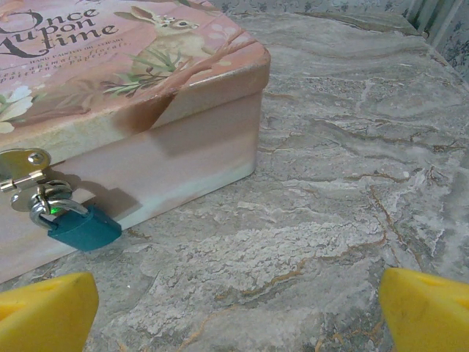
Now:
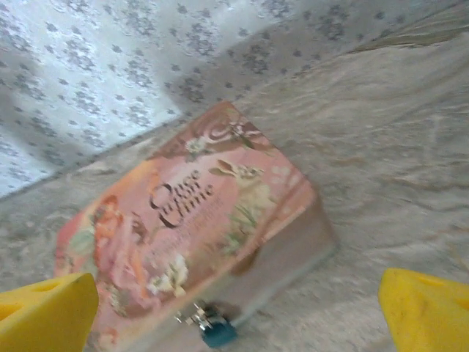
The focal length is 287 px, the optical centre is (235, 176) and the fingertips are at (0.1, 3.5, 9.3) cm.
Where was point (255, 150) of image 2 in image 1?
[191, 8]
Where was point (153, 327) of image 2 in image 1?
out of view
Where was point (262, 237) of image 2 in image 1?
[182, 83]
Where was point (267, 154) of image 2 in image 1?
[207, 13]
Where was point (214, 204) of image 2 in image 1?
[111, 43]
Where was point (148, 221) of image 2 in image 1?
out of view
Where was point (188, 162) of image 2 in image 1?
[84, 0]
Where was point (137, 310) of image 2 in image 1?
out of view
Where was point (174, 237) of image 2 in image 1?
[21, 66]
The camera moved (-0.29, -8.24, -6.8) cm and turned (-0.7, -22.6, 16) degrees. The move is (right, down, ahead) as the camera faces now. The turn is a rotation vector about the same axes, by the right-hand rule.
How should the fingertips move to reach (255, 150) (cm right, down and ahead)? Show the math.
Match in image 1: (191, 8)
Lens distortion: small
Without the rotation = (191, 8) rotated by (0.7, 22.6, -16) degrees = (259, 8)
Parallax in y = 8 − 150 = -142 px
Pixels from centre = 8 − 176 = -168 px
Depth = (focal length × move down − pixels from centre × move ahead) / parallax = (287 × (-8.24) − (-168) × (-6.8)) / (-142) = (-2364.88 − 1142.4) / (-142) = -3507.28 / (-142) = 24.7 cm
Right of the camera = (x − centre x) × depth / focal length = (255 − 235) × 24.7 / 287 = 1.7 cm
Down from the camera = (y − centre y) × depth / focal length = (150 − 176) × 24.7 / 287 = -2.2 cm
Offset = (right, down, depth) − fingertips = (1.7, -2.2, 24.7) − (0.1, 3.5, 9.3) = (1.6, -5.7, 15.4) cm
Would closing now pinch that exact spot? no
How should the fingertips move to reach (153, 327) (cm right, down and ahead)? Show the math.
Match in image 1: out of view, so can't triangulate
Depth ≈ 19.6 cm
Right of the camera = (x − centre x) × depth / focal length = (153 − 235) × 19.6 / 287 = -5.6 cm
Down from the camera = (y − centre y) × depth / focal length = (327 − 176) × 19.6 / 287 = 10.3 cm
Offset = (right, down, depth) − fingertips = (-5.6, 10.3, 19.6) − (0.1, 3.5, 9.3) = (-5.7, 6.8, 10.3) cm
Would closing now pinch that exact spot? no
